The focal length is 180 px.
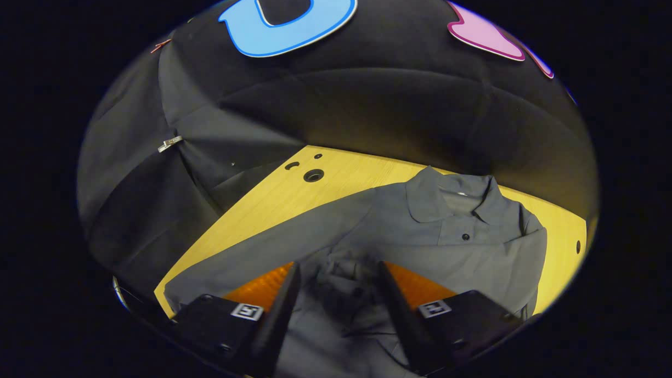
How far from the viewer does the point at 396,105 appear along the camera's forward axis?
0.916ft

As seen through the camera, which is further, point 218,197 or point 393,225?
point 218,197

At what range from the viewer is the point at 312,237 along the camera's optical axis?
10.98 inches

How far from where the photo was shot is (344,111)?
1.144ft

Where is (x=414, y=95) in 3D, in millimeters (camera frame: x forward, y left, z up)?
(238, -133, 181)

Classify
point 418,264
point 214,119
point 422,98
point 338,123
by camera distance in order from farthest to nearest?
1. point 214,119
2. point 338,123
3. point 422,98
4. point 418,264

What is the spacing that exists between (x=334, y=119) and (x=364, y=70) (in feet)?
0.568

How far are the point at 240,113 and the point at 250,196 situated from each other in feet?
1.104

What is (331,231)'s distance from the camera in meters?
0.280

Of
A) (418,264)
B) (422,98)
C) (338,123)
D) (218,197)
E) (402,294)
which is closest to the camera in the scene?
(402,294)

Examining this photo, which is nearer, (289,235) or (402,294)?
(402,294)

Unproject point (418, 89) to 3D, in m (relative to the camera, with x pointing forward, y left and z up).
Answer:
(0.223, -0.136, 0.185)

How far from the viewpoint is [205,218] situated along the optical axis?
1.977 feet

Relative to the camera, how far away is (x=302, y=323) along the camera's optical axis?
0.537 feet

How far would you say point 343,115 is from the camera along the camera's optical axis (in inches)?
14.37

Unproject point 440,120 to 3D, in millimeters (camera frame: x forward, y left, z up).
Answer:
(263, -193, 143)

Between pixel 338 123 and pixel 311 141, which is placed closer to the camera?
pixel 338 123

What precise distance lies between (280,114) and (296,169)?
0.614ft

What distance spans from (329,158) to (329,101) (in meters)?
0.186

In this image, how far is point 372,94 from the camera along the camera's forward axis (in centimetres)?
27.6

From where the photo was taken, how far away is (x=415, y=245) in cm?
22.5

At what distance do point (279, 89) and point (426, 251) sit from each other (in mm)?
468

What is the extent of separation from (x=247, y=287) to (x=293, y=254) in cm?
17.3
